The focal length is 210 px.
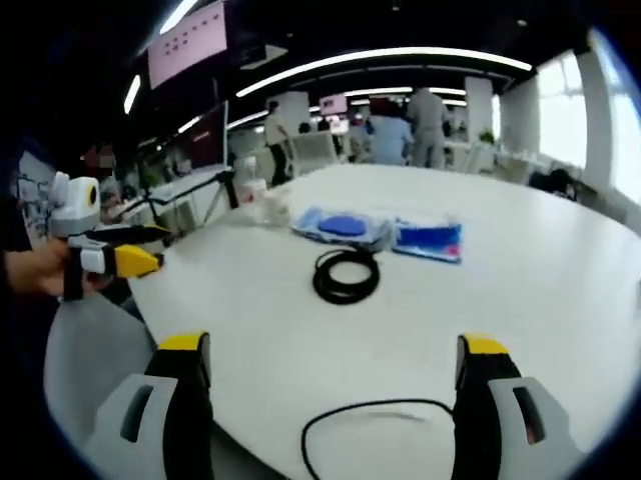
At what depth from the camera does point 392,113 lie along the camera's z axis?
249.1 cm

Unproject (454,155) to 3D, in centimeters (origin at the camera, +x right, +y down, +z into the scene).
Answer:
(173.7, -123.7, 241.8)

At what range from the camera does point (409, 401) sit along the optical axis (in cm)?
15.1

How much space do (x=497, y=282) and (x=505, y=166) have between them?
3635 millimetres

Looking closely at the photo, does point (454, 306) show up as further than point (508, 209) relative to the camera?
No

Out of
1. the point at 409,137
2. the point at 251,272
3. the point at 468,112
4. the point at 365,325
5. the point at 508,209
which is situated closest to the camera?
the point at 365,325

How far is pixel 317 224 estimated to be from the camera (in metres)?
0.483

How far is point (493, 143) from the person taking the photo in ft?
7.321

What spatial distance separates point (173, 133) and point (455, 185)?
6033mm

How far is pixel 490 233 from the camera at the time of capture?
38.7 cm

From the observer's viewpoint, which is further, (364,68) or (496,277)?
(364,68)

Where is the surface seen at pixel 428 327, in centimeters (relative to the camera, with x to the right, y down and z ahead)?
(12.1, 10.3, 22.7)

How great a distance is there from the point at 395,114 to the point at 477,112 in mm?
3301

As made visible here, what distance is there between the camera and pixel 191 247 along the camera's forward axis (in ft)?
1.592

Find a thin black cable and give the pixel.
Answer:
(368, 404)

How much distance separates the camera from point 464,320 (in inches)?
8.76

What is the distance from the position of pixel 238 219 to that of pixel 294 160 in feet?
5.799

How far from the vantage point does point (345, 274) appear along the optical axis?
13.25 inches
